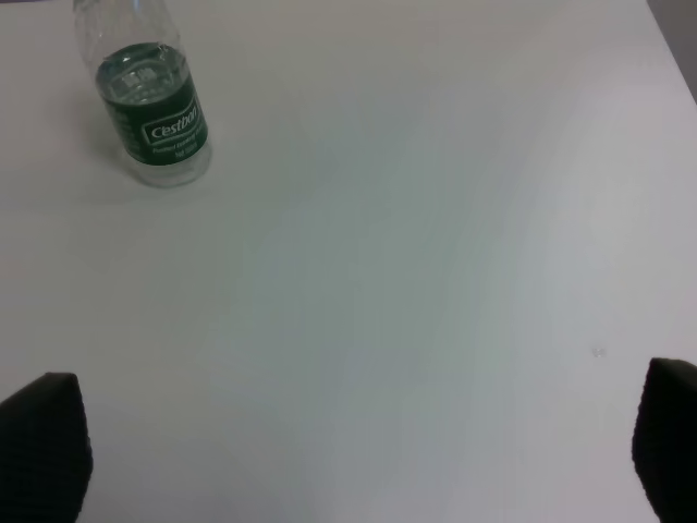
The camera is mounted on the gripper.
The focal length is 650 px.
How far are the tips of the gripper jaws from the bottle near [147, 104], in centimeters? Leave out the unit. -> 33.8
